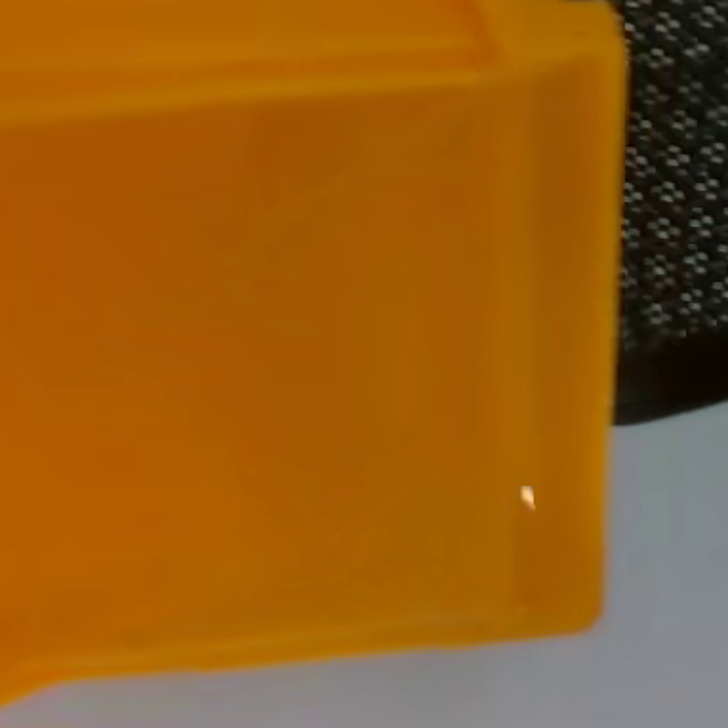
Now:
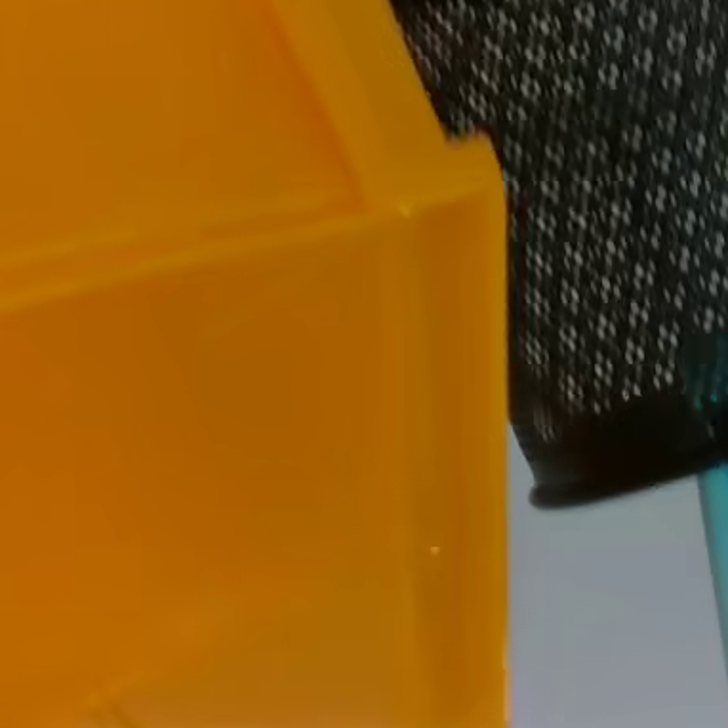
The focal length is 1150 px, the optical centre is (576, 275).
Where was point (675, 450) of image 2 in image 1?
out of view
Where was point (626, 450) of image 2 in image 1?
[718, 363]
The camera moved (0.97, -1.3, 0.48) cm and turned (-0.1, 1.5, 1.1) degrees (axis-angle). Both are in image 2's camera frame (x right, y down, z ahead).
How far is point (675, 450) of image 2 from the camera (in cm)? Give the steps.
Same point in image 1: out of view, so can't triangulate
Depth ≈ 16.3 cm
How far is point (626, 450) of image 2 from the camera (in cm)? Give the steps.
Same point in image 1: (718, 363)
Lens distortion: small
Without the rotation = (718, 363) rotated by (0.1, -1.5, -1.1) degrees = (689, 358)
Parallax in y = 358 - 450 = -92 px
Pixels from centre = 358 - 275 = 83 px
Depth = (focal length × move down - pixels from centre × move ahead) / parallax = (1150 × (-1.3) - 83 × 0.48) / (-92) = (-1495 - 39.84) / (-92) = -1534.84 / (-92) = 16.7 cm
